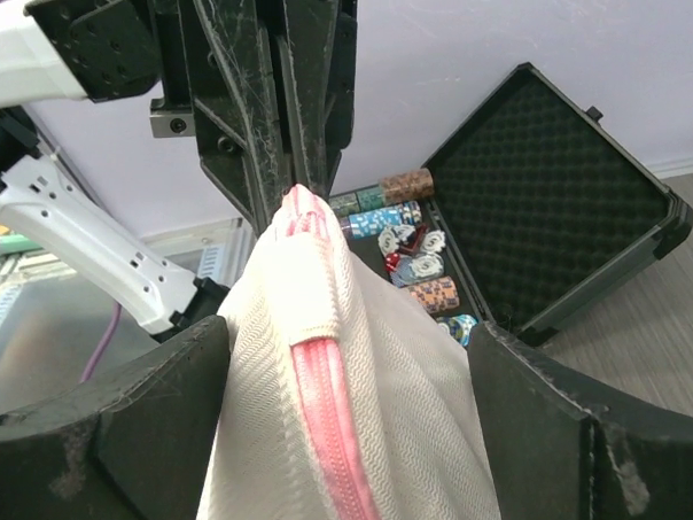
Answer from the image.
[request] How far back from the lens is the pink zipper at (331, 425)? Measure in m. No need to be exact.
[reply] Close to 0.10m.
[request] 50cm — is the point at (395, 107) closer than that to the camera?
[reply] Nope.
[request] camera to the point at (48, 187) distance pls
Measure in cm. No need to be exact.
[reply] About 44cm from the camera.
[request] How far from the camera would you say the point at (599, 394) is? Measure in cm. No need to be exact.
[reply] Its depth is about 9cm.
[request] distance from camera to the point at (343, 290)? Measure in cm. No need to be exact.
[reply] 11cm.
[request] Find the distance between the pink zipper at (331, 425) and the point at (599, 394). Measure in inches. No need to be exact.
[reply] About 2in, straight-line.
